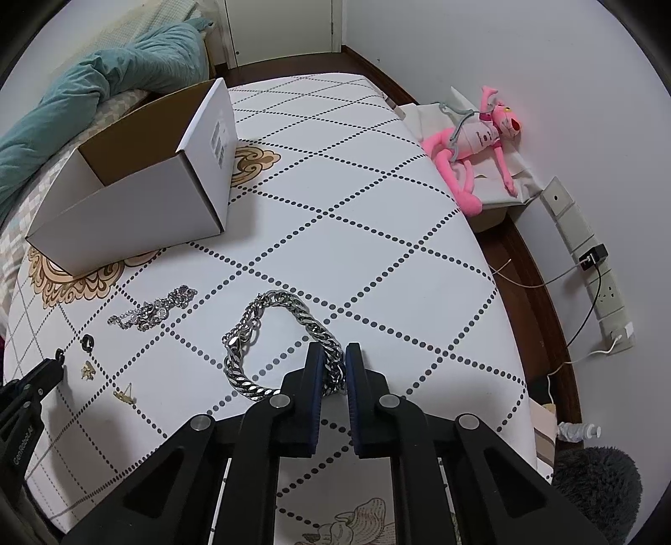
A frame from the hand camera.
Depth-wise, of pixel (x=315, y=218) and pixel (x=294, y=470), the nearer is pixel (x=294, y=470).
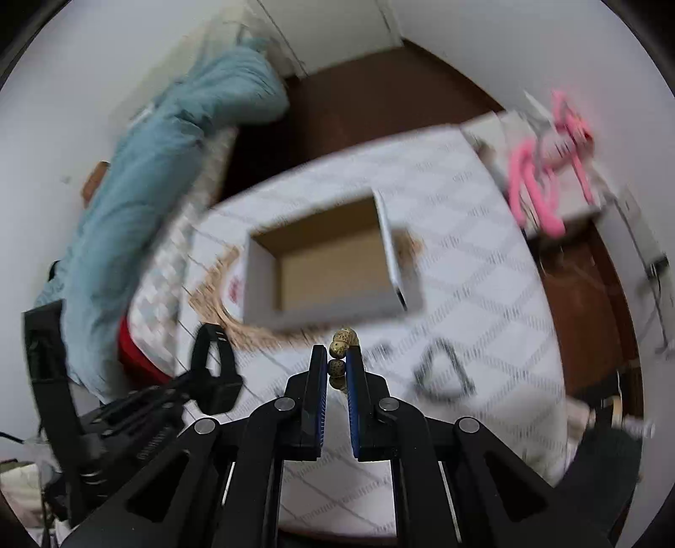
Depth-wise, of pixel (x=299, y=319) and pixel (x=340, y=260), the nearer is pixel (x=299, y=319).
